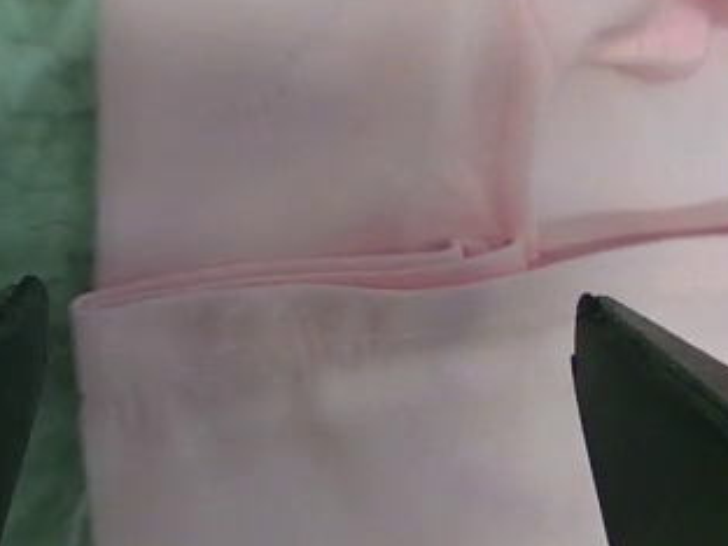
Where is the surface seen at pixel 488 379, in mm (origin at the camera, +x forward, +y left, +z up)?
(235, -32, -27)

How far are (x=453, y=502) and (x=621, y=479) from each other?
0.379ft

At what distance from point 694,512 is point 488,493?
145 millimetres

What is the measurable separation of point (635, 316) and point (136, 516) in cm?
12.1

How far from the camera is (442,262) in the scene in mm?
224

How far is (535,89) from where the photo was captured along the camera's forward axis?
22.7 centimetres

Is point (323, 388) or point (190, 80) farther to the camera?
point (323, 388)

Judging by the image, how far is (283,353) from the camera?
0.210 meters

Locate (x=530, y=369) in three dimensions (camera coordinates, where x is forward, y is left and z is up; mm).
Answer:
(240, -43, -25)

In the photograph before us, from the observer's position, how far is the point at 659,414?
111mm

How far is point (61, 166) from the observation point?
0.595 feet

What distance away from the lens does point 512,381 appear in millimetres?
239

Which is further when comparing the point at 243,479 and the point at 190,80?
the point at 243,479

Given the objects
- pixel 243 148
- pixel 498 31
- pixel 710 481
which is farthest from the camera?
pixel 498 31

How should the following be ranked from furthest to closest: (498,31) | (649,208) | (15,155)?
(649,208) > (498,31) > (15,155)

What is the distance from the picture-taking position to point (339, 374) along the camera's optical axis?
0.217 meters

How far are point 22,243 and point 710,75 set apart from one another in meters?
0.185

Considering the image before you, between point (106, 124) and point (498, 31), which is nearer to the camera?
point (106, 124)

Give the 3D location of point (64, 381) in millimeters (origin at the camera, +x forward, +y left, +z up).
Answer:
(189, 62, -22)

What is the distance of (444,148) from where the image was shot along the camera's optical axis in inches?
8.60

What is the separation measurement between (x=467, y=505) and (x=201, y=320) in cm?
8.8

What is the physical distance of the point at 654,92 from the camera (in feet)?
0.798

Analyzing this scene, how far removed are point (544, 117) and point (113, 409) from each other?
0.410 ft
